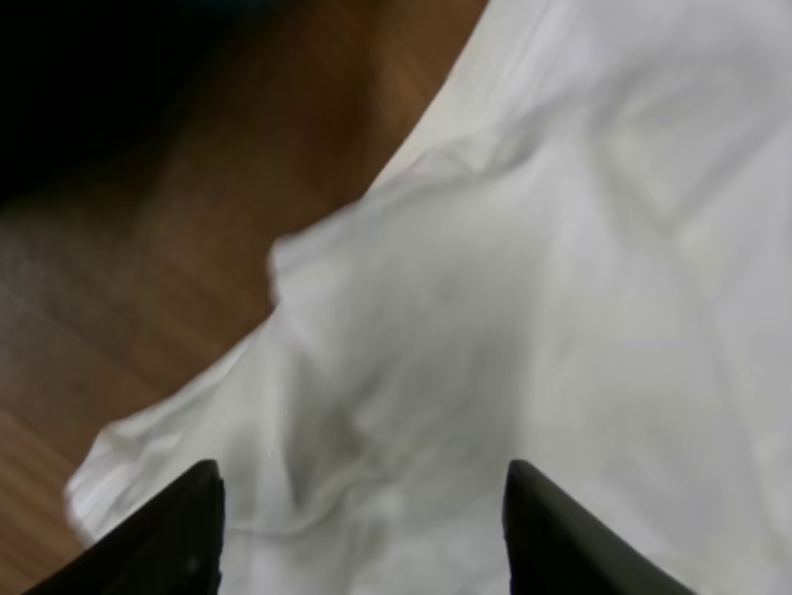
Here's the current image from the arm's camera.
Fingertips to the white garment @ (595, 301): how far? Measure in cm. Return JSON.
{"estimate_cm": 10.0}
